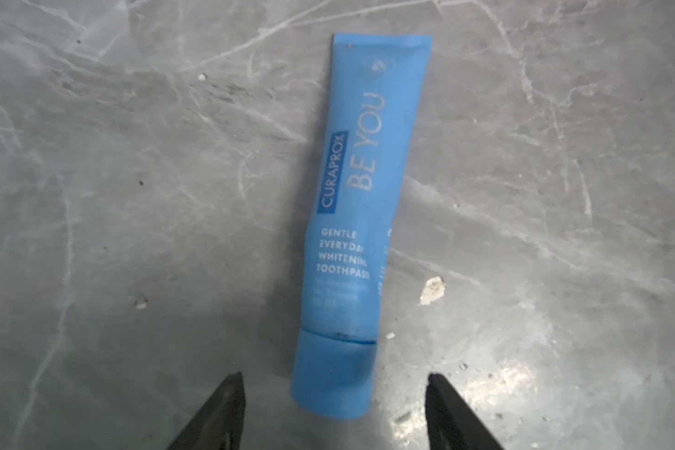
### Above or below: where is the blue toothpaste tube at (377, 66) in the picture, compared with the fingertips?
above

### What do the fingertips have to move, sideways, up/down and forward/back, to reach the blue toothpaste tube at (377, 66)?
right 0.015 m, then up 0.081 m, then forward 0.087 m

